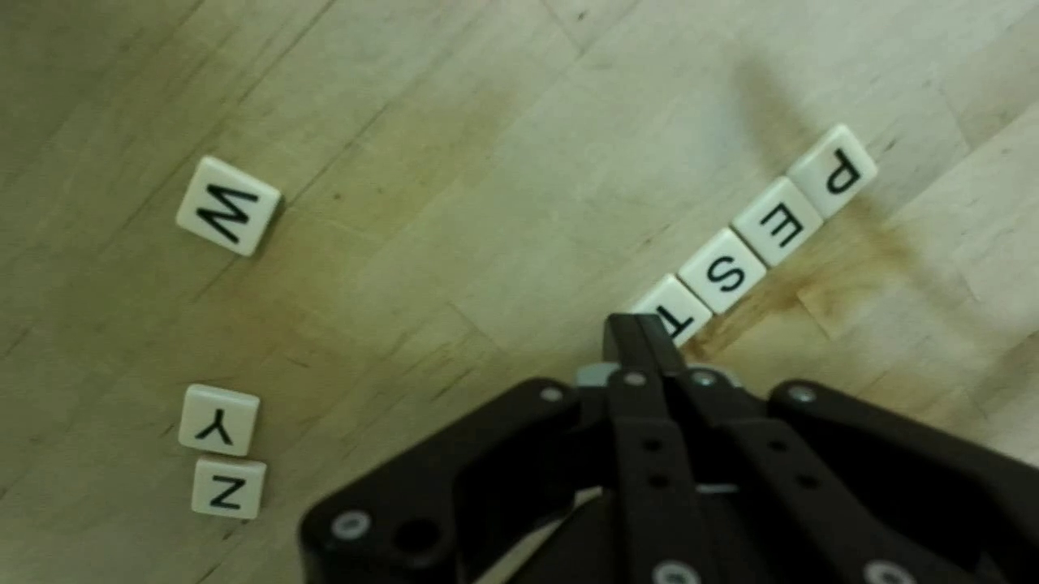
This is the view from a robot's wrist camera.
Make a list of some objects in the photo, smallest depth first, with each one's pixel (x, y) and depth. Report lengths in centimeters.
- white letter tile: [222, 204]; 14.3 cm
- white letter tile: [838, 166]; 15.9 cm
- white letter tile: [775, 224]; 16.4 cm
- white letter tile: [214, 419]; 16.5 cm
- white letter tile: [725, 268]; 16.8 cm
- white letter tile: [222, 487]; 17.3 cm

